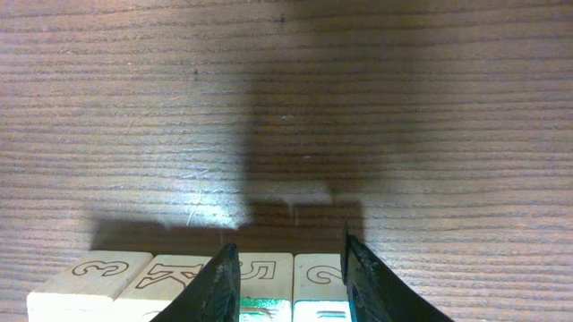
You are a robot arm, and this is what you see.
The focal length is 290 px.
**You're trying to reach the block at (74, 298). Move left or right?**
left

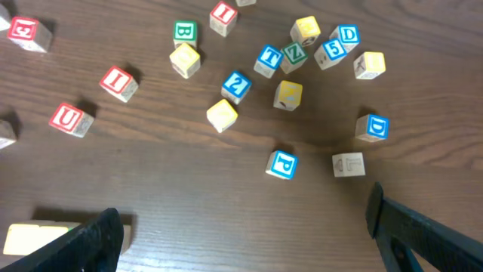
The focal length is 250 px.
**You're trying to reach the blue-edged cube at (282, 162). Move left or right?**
right

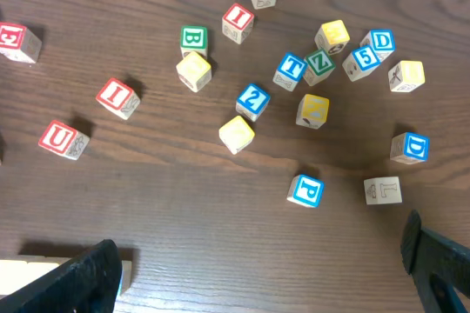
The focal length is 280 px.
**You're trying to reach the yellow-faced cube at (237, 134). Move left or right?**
left

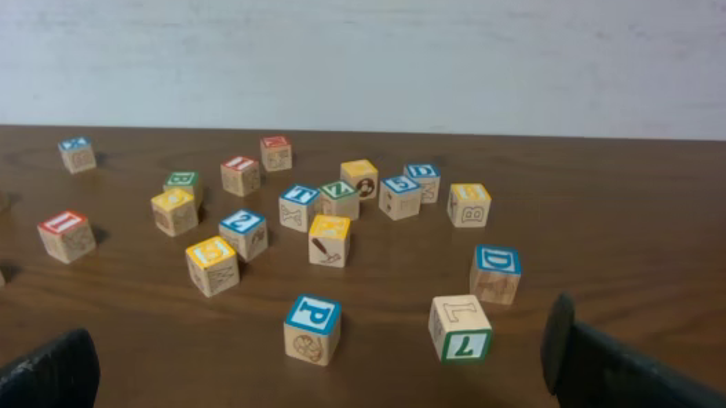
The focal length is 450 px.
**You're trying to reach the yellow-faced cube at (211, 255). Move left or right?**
left

